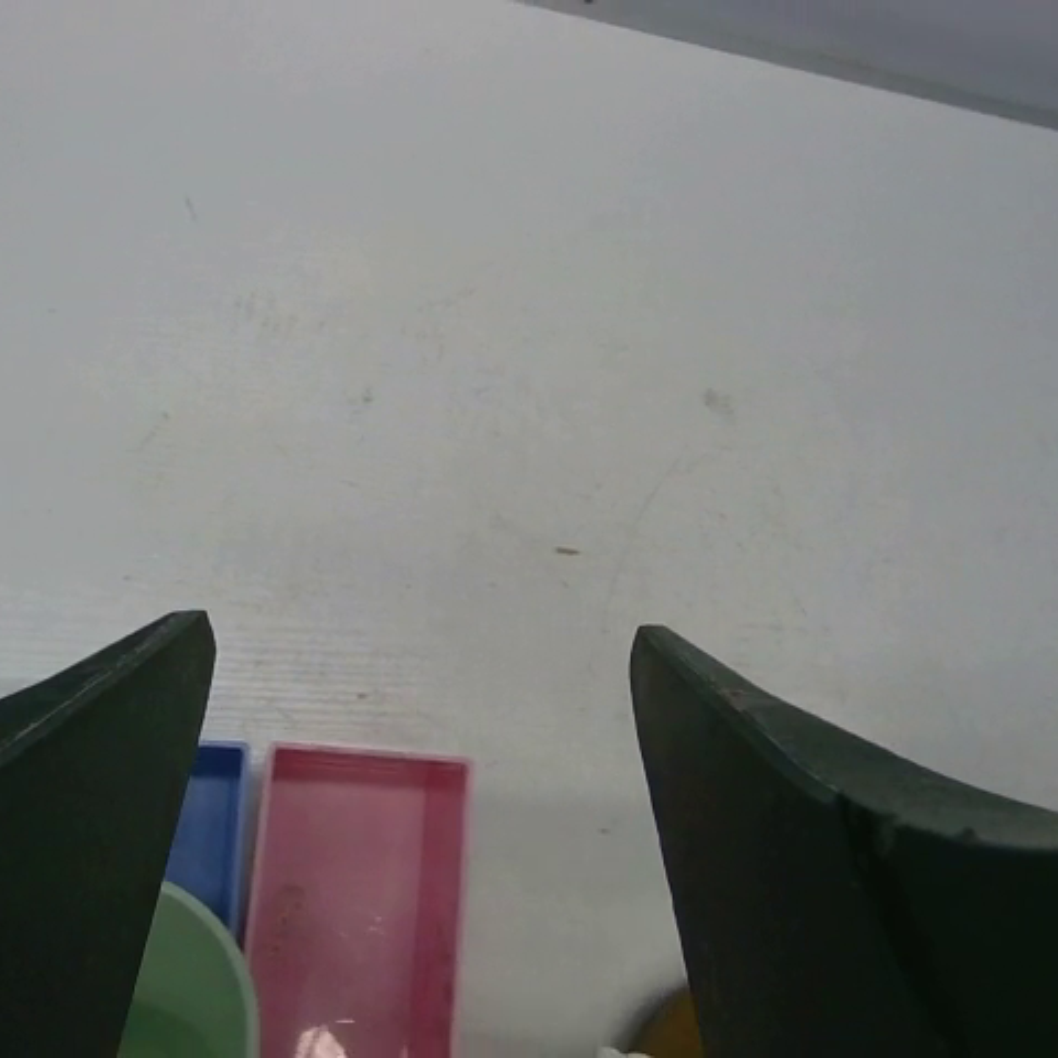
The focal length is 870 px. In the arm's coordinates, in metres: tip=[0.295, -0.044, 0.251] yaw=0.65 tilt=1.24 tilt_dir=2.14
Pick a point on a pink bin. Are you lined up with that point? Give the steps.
Pink bin: pixel (360, 847)
Going straight down, the gripper lands at: (325, 751)
Gap right in the image ≈ 0.020 m
Gap up in the image ≈ -0.034 m
Image right, in the arm's axes = (cos(yaw), sin(yaw)) = (cos(0.65), sin(0.65)) = (0.796, 0.605)
Image up, in the arm's axes = (-sin(yaw), cos(yaw)) = (-0.605, 0.796)
Move = gap right · image right + gap up · image up = 0.020 · (0.796, 0.605) + (-0.034) · (-0.605, 0.796) = (0.036, -0.015) m
New position = tip + move = (0.295, -0.044) + (0.036, -0.015) = (0.331, -0.059) m
Length of the move = √(0.036² + (-0.015)²) = 0.039 m
Lined up (within 0.02 m)? 0.039 ≥ 0.02, so no
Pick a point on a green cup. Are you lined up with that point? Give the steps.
Green cup: pixel (195, 997)
Going straight down, the gripper lands at: (325, 751)
Gap right in the image ≈ -0.036 m
Gap up in the image ≈ -0.073 m
Image right, in the arm's axes = (cos(yaw), sin(yaw)) = (cos(0.65), sin(0.65)) = (0.796, 0.605)
Image up, in the arm's axes = (-sin(yaw), cos(yaw)) = (-0.605, 0.796)
Move = gap right · image right + gap up · image up = -0.036 · (0.796, 0.605) + (-0.073) · (-0.605, 0.796) = (0.016, -0.080) m
New position = tip + move = (0.295, -0.044) + (0.016, -0.080) = (0.311, -0.124) m
Length of the move = √(0.016² + (-0.080)²) = 0.082 m
Lined up (within 0.02 m)? 0.082 ≥ 0.02, so no
